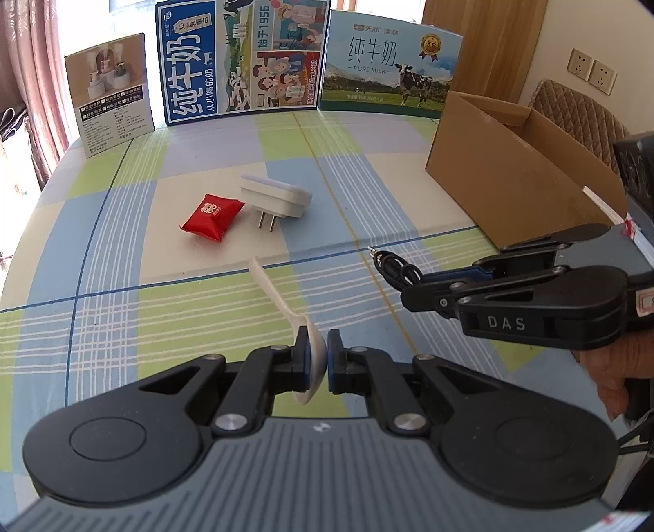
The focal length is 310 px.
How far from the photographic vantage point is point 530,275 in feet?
0.426

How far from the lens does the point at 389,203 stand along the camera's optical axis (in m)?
0.359

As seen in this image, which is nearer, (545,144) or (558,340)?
(558,340)

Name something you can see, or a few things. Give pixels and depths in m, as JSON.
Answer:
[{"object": "cardboard box", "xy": [511, 183], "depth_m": 0.278}, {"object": "checked tablecloth", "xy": [123, 261], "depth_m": 0.258}]

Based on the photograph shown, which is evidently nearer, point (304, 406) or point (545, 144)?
point (304, 406)

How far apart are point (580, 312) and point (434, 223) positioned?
27.1 cm

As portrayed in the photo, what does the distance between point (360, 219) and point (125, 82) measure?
0.416m

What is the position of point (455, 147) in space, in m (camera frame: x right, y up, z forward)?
(0.174, 0.145, 0.349)

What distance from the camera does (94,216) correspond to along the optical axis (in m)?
0.293

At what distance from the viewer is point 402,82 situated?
50.7 centimetres

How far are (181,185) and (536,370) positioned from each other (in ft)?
1.446

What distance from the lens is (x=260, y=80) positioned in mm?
448

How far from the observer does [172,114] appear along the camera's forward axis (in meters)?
0.435

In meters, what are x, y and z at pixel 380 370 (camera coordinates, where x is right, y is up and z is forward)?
(0.018, -0.033, 0.086)

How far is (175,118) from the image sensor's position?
443 millimetres

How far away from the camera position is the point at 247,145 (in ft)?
1.376

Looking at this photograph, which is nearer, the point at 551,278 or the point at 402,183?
the point at 551,278

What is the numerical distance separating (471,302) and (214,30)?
493 millimetres
